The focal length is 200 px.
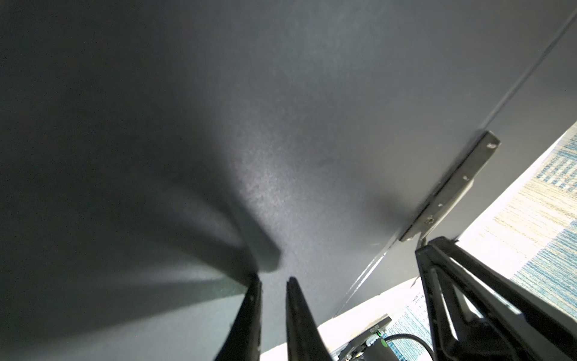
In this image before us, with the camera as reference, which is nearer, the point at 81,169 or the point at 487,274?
the point at 81,169

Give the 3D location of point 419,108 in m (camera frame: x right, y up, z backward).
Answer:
(0.054, 0.025, -0.078)

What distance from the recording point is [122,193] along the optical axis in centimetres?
4.4

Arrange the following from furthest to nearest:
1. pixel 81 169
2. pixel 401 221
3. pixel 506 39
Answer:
pixel 401 221, pixel 506 39, pixel 81 169

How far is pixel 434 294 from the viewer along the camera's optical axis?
164 millimetres

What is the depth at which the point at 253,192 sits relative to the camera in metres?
0.061

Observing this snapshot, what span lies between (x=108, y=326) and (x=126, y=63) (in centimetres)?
7.1

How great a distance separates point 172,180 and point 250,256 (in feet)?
0.143

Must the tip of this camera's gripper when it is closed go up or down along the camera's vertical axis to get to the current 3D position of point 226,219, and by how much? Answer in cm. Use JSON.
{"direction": "up", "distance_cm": 3.9}

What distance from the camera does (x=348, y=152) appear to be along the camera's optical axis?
0.072 m

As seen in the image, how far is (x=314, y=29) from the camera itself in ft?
0.145

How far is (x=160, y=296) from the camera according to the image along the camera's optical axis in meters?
0.065

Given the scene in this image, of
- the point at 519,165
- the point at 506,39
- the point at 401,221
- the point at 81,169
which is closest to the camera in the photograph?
the point at 81,169

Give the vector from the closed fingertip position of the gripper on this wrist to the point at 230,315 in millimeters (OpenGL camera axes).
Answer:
(-23, -11, -2)

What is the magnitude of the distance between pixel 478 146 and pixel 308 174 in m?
0.140

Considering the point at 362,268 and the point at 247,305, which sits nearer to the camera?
the point at 247,305

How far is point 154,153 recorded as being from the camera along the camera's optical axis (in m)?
0.043

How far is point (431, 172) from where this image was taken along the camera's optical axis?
0.122m

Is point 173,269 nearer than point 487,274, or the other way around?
point 173,269

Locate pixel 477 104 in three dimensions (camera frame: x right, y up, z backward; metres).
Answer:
(0.099, 0.034, -0.102)

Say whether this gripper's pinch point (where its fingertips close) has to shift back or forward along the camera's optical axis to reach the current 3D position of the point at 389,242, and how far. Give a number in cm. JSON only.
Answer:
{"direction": "forward", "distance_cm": 6.8}

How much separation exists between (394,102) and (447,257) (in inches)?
6.06

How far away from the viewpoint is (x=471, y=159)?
0.457 feet

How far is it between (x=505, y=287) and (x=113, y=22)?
240 millimetres

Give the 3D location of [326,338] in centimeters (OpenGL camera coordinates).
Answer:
(5.8, -19.4, -25.8)

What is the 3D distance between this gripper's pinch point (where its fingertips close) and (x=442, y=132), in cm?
10.7

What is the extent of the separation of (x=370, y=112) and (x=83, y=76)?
7.0 cm
